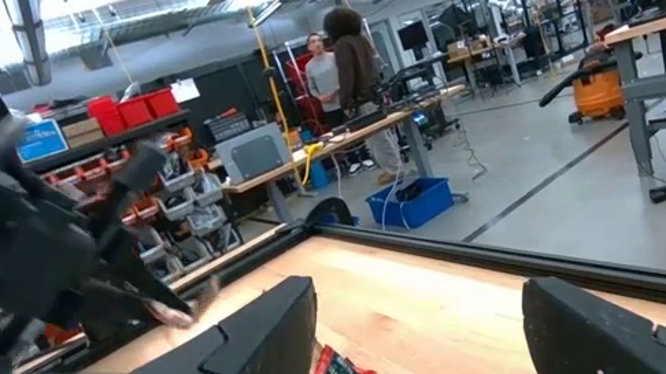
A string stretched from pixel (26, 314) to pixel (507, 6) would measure 5.48 metres.
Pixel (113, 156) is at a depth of 2.26 metres.
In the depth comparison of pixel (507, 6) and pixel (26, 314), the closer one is pixel (26, 314).
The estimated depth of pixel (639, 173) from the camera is 2.41 metres.
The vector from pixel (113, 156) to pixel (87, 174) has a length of 0.14 metres.
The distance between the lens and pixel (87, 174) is 2.22 metres.
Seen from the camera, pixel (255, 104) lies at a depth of 5.21 metres.
